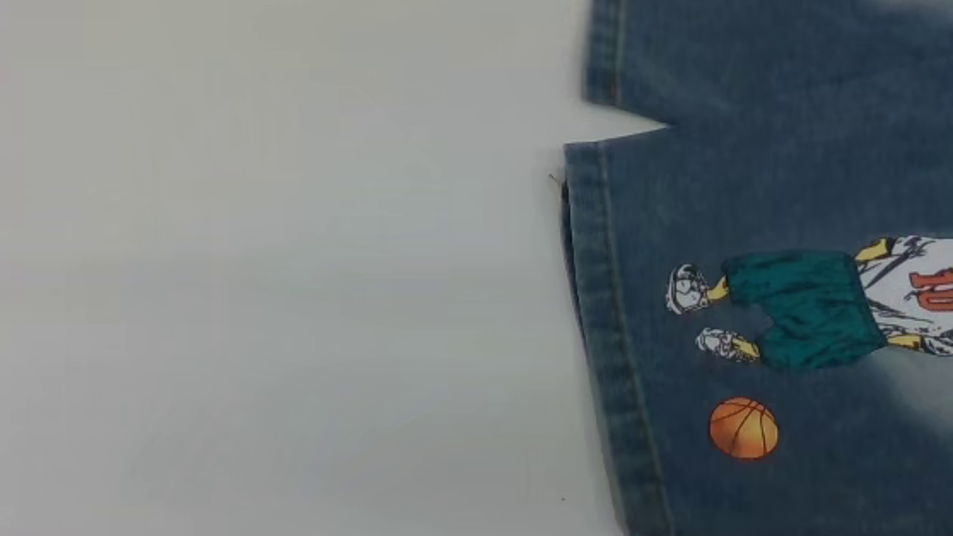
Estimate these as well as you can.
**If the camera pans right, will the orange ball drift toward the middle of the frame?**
Yes.

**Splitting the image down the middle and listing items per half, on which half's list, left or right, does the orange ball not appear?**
Left.

